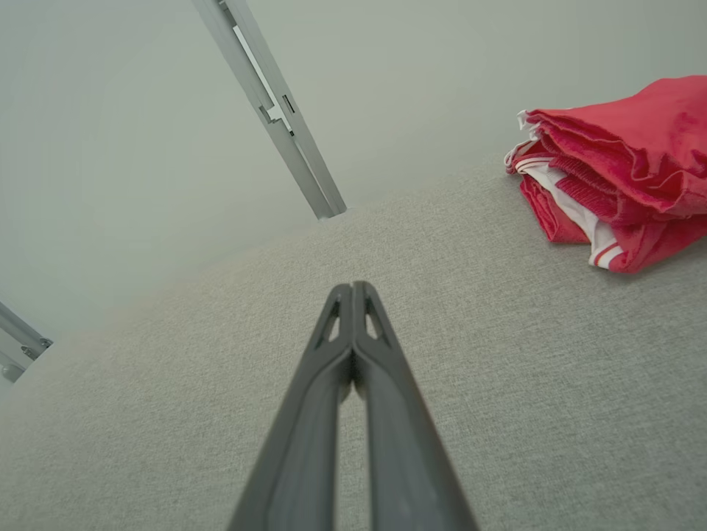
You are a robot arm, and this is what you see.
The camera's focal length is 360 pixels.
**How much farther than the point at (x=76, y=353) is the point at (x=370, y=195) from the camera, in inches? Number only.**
11.2

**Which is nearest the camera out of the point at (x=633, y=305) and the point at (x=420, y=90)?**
point at (x=633, y=305)

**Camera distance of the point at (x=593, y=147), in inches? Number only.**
9.2

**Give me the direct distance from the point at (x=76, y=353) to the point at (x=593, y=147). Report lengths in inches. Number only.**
25.8

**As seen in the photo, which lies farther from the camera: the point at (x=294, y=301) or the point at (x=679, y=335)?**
point at (x=294, y=301)

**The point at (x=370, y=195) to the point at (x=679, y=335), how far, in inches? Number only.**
25.3

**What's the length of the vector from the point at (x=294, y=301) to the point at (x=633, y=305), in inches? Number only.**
10.4

